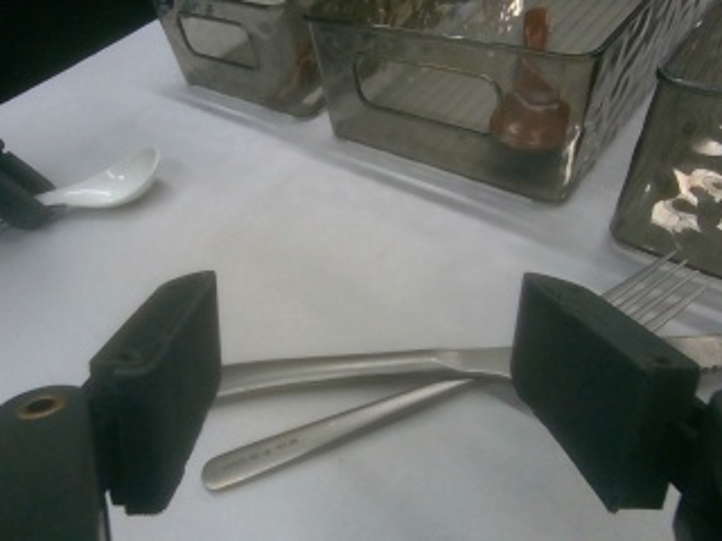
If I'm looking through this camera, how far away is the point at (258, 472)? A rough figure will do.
18 cm
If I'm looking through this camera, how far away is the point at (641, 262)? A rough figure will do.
22 cm
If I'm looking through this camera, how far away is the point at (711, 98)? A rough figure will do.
16 cm
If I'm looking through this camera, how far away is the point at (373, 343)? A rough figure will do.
21 cm
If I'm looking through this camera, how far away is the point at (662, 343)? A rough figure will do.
7 cm
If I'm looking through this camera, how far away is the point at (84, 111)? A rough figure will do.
40 cm
